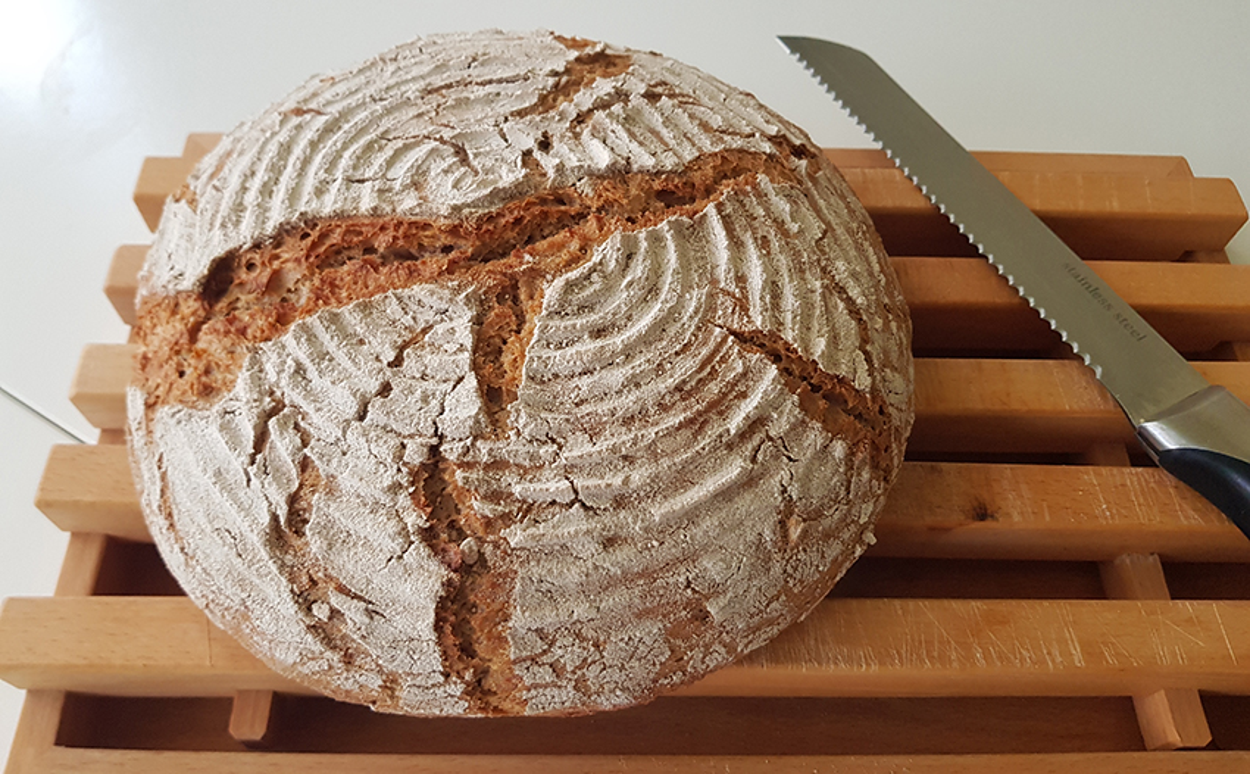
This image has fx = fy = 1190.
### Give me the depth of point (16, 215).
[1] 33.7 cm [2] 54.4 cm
2

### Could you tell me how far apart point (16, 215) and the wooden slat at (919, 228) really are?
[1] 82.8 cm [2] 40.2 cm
2

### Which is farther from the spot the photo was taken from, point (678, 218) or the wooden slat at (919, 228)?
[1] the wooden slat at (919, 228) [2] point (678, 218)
1

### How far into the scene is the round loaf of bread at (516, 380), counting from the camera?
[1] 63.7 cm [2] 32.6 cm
2

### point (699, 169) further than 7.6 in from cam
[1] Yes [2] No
1

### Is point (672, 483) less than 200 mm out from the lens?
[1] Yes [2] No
2

